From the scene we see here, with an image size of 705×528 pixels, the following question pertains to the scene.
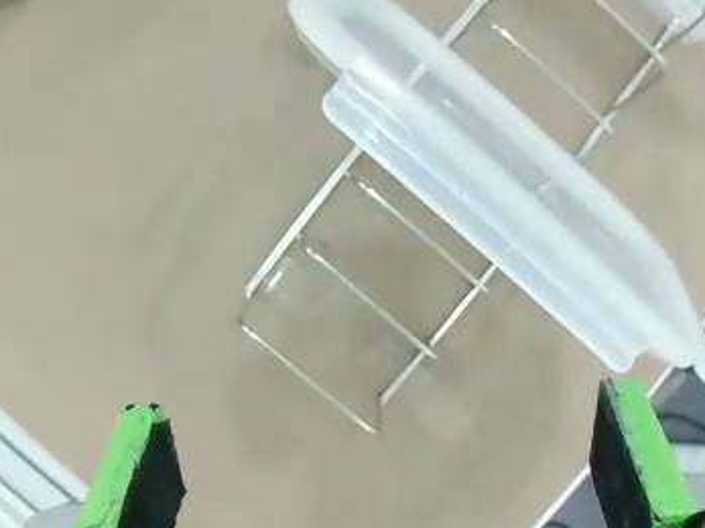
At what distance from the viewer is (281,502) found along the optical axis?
380mm

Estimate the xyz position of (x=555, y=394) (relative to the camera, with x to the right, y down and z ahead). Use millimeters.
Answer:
(108, 70, 380)

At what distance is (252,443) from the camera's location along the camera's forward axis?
14.85 inches

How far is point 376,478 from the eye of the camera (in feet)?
1.25

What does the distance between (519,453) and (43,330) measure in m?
0.26

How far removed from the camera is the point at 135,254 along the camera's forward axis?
0.37 m

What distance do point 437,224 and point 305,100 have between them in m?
0.09

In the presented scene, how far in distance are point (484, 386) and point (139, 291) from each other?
0.19 meters

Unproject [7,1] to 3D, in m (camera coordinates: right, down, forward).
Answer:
(-0.190, -0.142, 0.358)

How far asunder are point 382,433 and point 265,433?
6.1cm

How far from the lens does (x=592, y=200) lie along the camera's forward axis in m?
0.35

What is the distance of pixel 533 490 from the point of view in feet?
1.26

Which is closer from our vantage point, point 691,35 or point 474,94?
point 474,94

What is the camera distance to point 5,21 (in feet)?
1.18

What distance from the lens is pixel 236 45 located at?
364 millimetres

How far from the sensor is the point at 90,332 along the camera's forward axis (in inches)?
14.60

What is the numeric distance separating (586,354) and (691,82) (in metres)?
0.16

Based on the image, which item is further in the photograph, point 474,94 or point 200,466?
point 200,466

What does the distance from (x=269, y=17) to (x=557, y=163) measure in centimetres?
16.4

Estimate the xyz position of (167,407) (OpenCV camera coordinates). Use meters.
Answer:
(-0.097, 0.075, 0.375)
